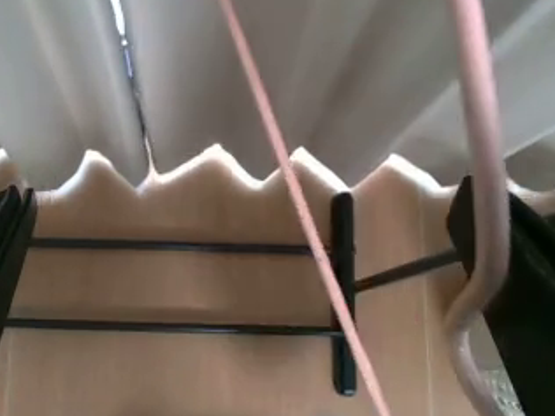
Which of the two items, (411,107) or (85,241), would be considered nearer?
(411,107)

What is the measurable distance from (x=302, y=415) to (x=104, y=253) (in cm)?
51.1

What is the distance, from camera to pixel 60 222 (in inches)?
45.00

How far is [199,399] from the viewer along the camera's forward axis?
110.0 centimetres

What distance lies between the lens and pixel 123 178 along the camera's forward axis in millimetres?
1150

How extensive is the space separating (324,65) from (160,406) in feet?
2.321

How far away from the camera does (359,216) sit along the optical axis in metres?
1.248

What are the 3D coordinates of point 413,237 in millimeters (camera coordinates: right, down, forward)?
(279, 63, 1254)

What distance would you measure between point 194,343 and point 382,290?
1.315 ft

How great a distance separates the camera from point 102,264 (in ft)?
3.731

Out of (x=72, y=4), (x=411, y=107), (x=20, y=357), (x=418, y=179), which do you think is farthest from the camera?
(x=418, y=179)

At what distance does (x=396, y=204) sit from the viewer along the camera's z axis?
126.9 centimetres

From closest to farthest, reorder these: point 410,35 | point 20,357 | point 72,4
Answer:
point 72,4 < point 410,35 < point 20,357

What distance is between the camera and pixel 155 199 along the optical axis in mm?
1188

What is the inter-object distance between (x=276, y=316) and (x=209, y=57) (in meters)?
0.585

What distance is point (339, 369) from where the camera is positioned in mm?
1138

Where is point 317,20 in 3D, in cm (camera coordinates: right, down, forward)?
(4.1, -21.1, 65.9)

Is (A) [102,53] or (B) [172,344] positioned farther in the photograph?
(B) [172,344]

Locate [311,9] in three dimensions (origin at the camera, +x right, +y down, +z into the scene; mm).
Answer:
(33, -214, 633)

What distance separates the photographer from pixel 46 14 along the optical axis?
66.1cm

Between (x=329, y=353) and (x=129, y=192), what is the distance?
0.528 metres

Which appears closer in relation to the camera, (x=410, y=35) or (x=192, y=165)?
(x=410, y=35)

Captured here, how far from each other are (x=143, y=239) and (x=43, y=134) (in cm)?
31.5
